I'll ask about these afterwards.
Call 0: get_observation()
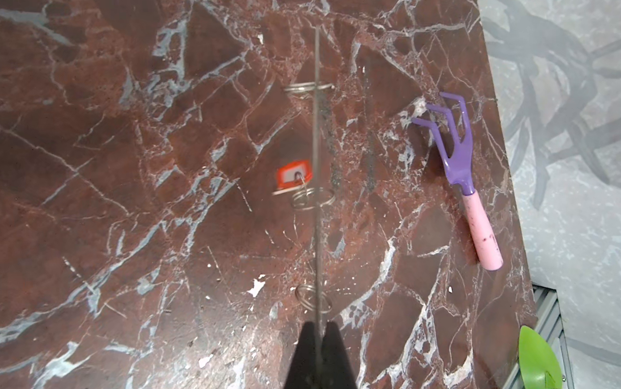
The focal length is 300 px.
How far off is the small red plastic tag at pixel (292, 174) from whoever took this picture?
Around 23.2 centimeters.
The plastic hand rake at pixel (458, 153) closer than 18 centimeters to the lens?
No.
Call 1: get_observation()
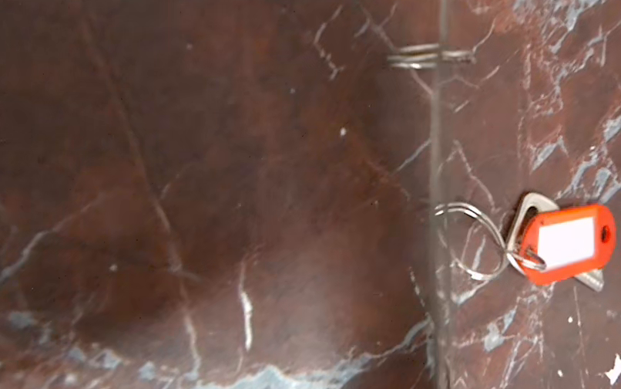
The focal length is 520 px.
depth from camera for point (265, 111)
The camera is 12.9 centimeters from point (265, 111).
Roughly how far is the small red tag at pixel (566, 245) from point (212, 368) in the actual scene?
They're about 11.3 centimeters apart.
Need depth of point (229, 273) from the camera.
It's roughly 13.1 centimeters from the lens.
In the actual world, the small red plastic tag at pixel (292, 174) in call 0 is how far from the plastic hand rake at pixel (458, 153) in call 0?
The distance is about 19.9 centimeters.
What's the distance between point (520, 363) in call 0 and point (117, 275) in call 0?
They're about 52.8 centimeters apart.
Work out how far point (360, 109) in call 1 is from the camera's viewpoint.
It's roughly 13.6 centimeters from the lens.
